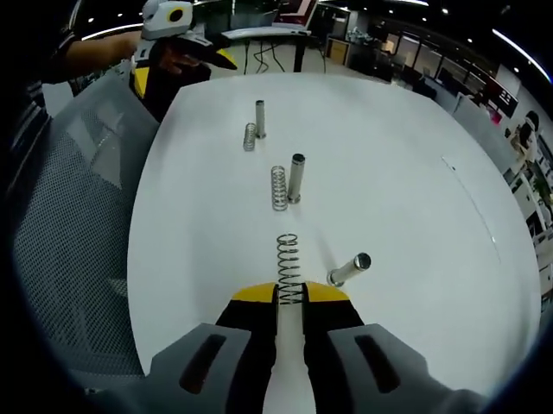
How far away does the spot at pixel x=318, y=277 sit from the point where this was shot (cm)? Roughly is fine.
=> 15cm.
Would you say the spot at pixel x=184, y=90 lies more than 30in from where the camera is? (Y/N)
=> N.
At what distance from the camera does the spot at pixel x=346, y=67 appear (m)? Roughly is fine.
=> 3.85m.
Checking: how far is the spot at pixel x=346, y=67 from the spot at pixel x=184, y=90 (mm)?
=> 5325mm.
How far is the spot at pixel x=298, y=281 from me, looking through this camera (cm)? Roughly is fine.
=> 15cm.
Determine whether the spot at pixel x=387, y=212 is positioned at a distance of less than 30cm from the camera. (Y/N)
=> Y.
